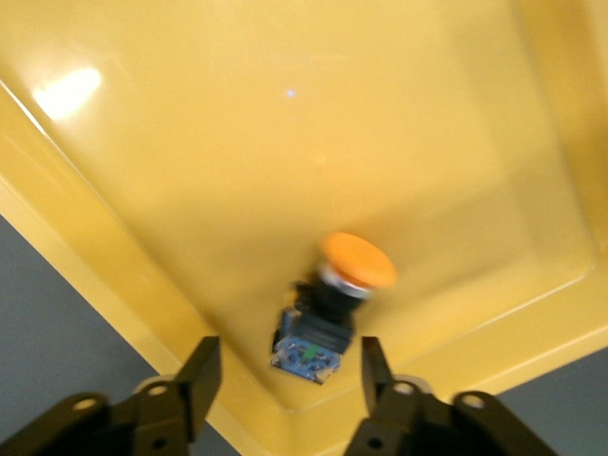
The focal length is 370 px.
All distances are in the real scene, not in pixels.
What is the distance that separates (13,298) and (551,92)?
303 mm

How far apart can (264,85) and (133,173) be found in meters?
0.08

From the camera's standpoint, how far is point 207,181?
0.18m

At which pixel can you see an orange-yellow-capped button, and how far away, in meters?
(332, 299), 0.165 meters

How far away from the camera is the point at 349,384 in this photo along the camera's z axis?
0.752 feet

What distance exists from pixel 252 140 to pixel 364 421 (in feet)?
0.43

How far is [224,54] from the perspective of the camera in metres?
0.16

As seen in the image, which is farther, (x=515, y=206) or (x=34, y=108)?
(x=515, y=206)

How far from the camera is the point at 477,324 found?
0.706 feet

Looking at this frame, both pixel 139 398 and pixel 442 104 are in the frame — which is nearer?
pixel 139 398

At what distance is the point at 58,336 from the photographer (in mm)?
218

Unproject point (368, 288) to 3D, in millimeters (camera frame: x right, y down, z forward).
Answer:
(27, 26, 161)

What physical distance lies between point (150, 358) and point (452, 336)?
0.17 meters

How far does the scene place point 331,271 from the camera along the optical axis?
6.44 inches

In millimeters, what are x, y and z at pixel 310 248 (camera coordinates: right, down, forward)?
(2, 10, 197)

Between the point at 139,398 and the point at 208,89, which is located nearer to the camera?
the point at 139,398

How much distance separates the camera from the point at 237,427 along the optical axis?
209 millimetres

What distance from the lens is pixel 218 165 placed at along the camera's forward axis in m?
0.18
